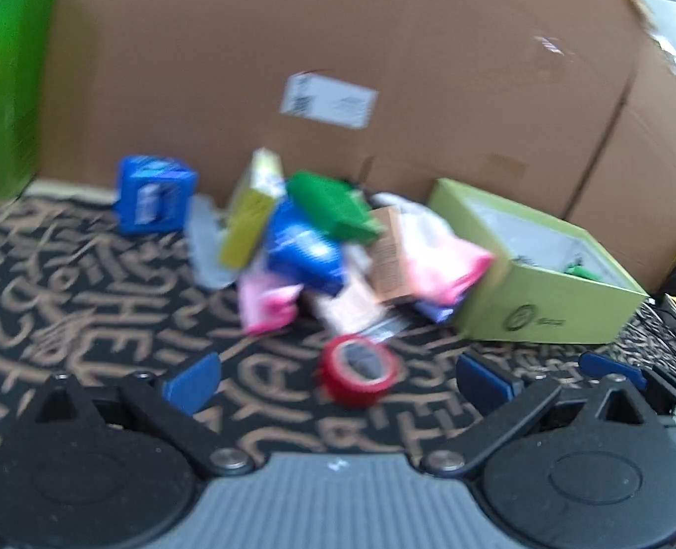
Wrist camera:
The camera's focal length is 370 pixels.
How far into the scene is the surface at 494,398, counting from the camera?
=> 105 mm
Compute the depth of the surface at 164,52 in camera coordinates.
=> 260 mm
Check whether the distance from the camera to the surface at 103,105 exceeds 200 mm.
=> yes
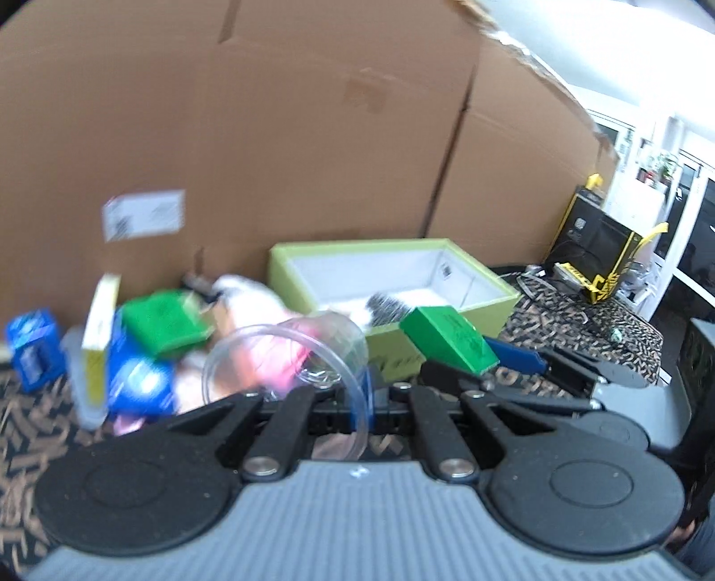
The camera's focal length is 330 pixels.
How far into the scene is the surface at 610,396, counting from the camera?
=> 151 mm
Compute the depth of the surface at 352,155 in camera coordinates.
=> 372 mm
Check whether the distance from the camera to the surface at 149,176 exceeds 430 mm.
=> no
